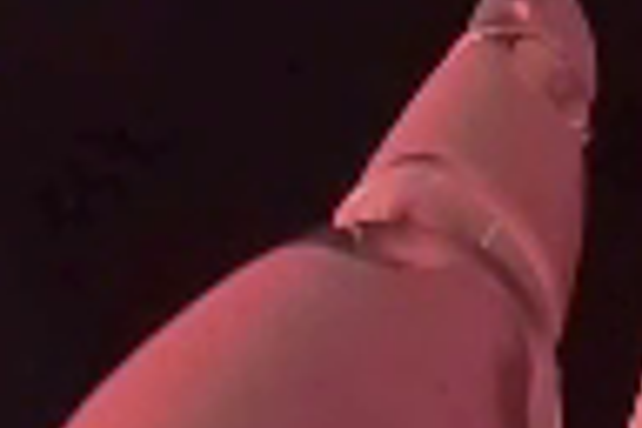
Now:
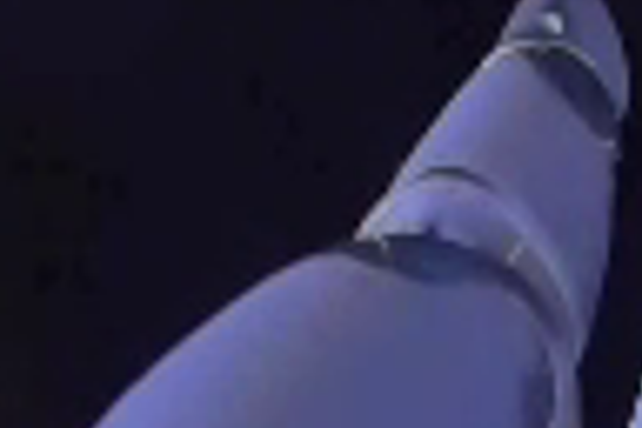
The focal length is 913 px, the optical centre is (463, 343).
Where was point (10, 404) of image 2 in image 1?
[21, 350]
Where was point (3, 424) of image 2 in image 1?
[14, 370]
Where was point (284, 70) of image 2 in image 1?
[297, 29]
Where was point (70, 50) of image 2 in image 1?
[85, 4]
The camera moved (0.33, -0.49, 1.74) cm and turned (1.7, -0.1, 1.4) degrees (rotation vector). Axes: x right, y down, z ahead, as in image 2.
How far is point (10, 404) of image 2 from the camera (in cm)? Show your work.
In image 1: (21, 350)
Lens distortion: too large to triangulate
Estimated depth: about 67.5 cm
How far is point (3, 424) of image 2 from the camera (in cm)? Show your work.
In image 1: (14, 370)
Lens distortion: too large to triangulate
Estimated depth: about 67.2 cm
